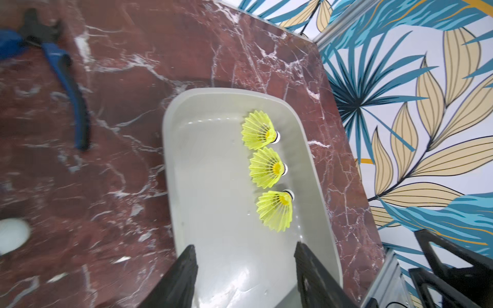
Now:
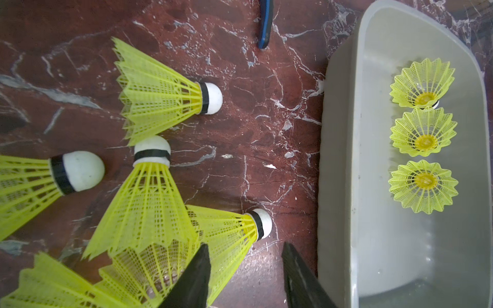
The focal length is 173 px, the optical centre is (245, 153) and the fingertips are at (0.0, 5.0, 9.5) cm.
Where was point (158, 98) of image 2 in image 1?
out of view
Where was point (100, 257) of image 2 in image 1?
out of view
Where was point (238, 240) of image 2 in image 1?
out of view
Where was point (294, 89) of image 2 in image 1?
[138, 172]
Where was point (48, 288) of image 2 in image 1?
out of view
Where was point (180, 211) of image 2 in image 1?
out of view
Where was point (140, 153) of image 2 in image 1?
out of view
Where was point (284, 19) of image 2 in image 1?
[113, 111]
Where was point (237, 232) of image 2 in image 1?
out of view
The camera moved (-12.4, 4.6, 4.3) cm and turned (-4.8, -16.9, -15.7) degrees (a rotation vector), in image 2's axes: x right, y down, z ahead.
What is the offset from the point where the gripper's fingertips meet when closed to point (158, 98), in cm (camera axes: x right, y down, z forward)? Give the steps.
Same point in image 1: out of view, so can't triangulate
Estimated depth ≈ 11.1 cm
Right of the camera ≈ -5.6 cm
Down from the camera ≈ -3.3 cm
Offset = (right, down, depth) − fingertips = (-5.6, -3.3, 11.1) − (0.0, 5.0, 9.5) = (-5.6, -8.3, 1.6) cm
Would closing now pinch that exact spot? no
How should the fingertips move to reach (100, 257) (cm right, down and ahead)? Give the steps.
Same point in image 1: out of view, so can't triangulate
Estimated depth ≈ 13.4 cm
Right of the camera ≈ -11.3 cm
Down from the camera ≈ 7.6 cm
Offset = (right, down, depth) − fingertips = (-11.3, 7.6, 13.4) − (0.0, 5.0, 9.5) = (-11.3, 2.6, 3.9) cm
Would closing now pinch that exact spot? no
